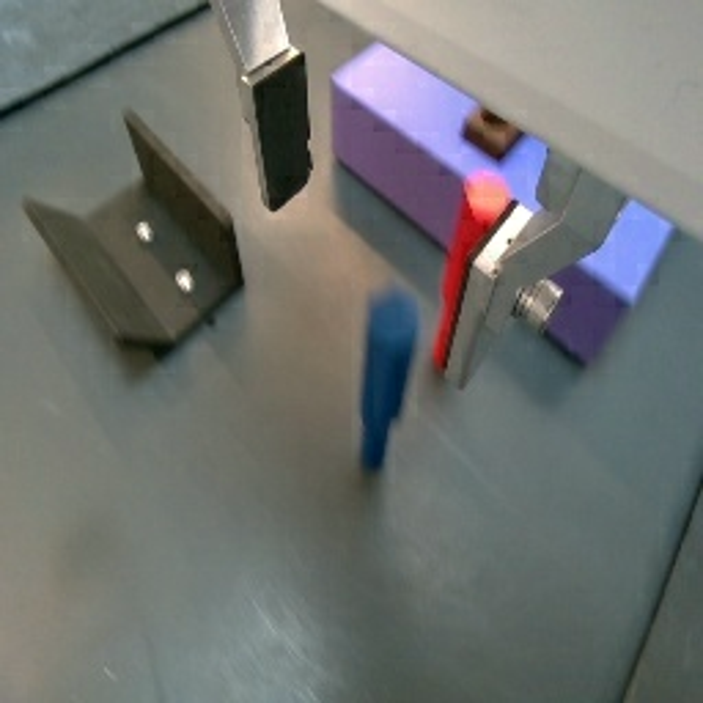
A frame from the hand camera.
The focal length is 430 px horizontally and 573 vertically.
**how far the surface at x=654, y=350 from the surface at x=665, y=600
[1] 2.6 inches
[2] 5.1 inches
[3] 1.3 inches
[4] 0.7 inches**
2

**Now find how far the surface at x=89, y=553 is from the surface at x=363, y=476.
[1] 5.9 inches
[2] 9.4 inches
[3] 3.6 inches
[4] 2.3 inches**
1

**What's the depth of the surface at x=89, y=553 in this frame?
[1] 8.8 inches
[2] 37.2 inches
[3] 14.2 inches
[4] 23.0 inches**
1

